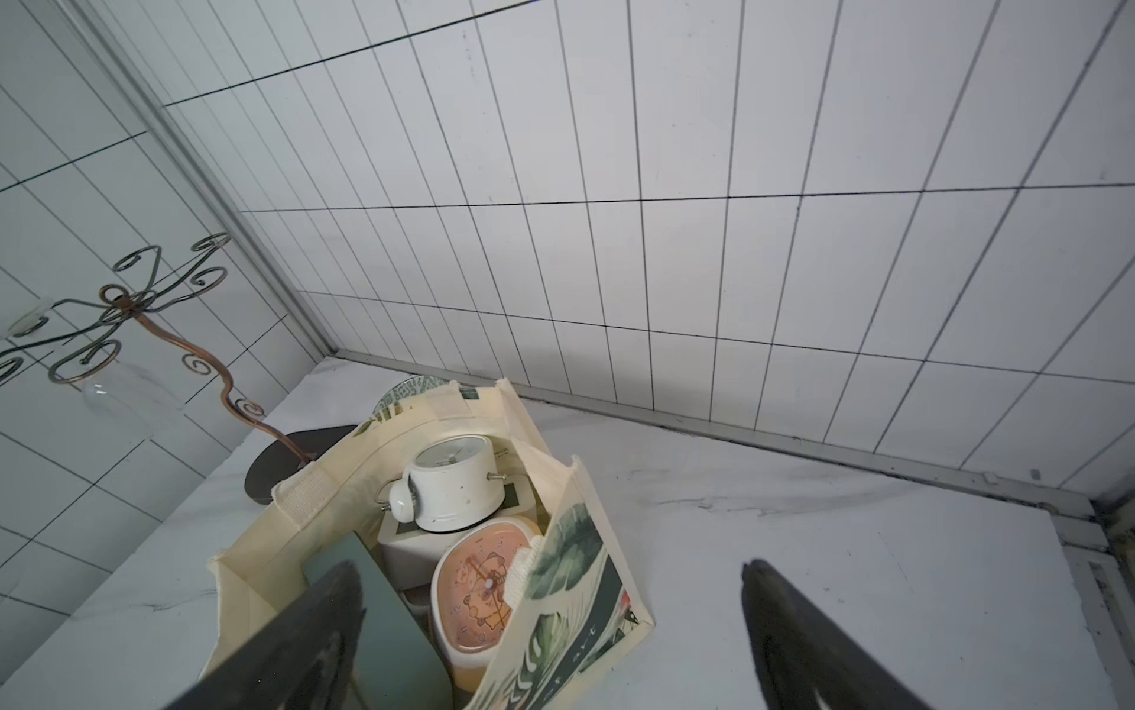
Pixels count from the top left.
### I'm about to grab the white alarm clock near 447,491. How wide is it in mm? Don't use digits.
Ninety-three millimetres.

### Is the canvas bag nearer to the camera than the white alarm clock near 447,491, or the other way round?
The canvas bag.

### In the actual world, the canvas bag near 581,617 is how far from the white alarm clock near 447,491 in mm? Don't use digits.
One hundred thirty-six millimetres.

